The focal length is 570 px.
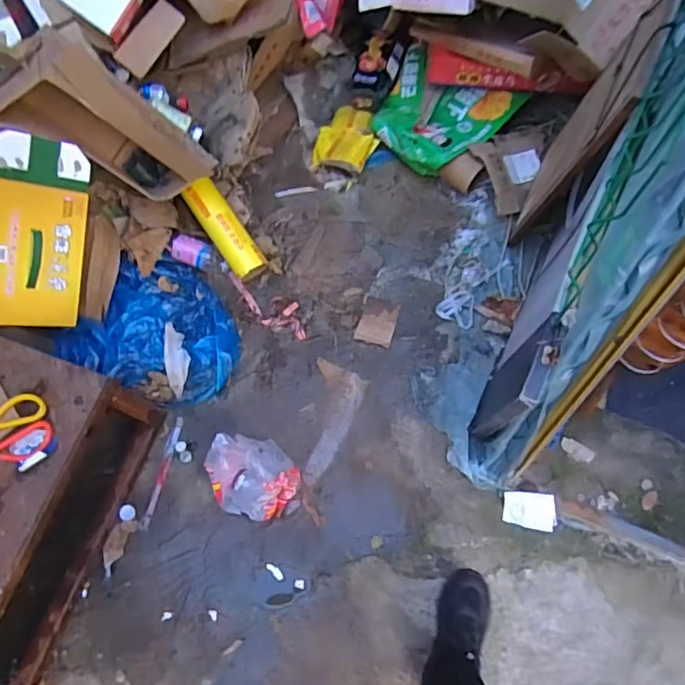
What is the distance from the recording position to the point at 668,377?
4.418 ft

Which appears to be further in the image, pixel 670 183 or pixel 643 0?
pixel 643 0

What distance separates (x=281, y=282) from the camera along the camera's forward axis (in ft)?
4.812

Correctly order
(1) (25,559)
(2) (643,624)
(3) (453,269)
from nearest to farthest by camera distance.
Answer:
(1) (25,559)
(2) (643,624)
(3) (453,269)

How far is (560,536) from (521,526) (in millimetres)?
86

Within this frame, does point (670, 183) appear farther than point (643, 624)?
No

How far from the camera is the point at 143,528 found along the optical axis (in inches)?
51.15

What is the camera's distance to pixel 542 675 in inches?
45.93

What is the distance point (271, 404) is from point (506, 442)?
0.553 m

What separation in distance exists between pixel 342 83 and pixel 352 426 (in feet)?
3.274

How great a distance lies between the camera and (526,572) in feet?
4.015

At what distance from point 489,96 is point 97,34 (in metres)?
0.995

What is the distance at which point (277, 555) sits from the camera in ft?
4.131

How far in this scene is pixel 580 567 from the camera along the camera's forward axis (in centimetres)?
122.3

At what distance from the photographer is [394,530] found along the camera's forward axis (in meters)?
1.263

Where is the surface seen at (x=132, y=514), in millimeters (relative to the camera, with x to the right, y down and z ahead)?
(-482, 394, 1300)

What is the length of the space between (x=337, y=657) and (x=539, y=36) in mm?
1444

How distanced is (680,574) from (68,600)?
1310mm

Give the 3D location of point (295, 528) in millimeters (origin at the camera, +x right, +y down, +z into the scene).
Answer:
(-105, 417, 1273)

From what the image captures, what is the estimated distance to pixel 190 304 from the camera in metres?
1.453

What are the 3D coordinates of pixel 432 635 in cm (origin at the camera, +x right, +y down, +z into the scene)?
(18.9, 61.4, 118.9)

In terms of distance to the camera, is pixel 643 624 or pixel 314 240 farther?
pixel 314 240

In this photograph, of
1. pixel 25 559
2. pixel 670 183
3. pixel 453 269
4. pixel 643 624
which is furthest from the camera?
pixel 453 269
